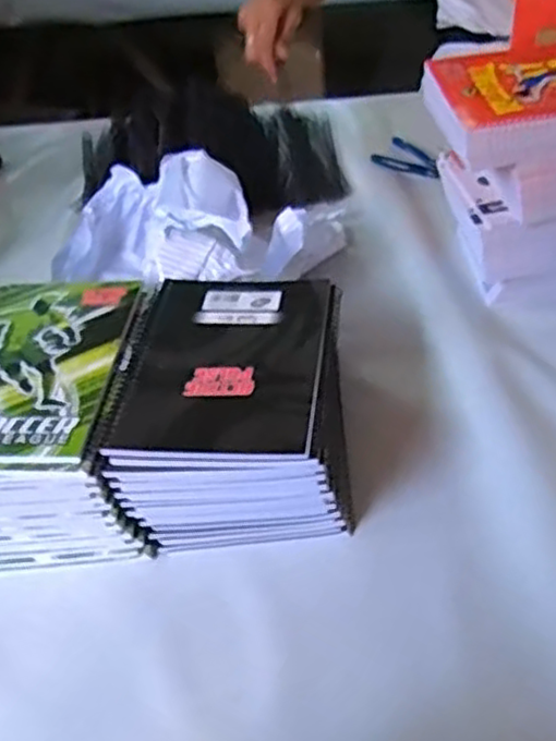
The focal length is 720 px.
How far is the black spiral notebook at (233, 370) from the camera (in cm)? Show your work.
Edges: (102, 452), (334, 287)
Physical size ≈ 22.5 cm
Apparent size = √((334 − 102)² + (452 − 287)²) = 285 px
Distance from the camera = focal length × physical size ÷ apparent size = 720 × 22.5 ÷ 285 = 56.8 cm
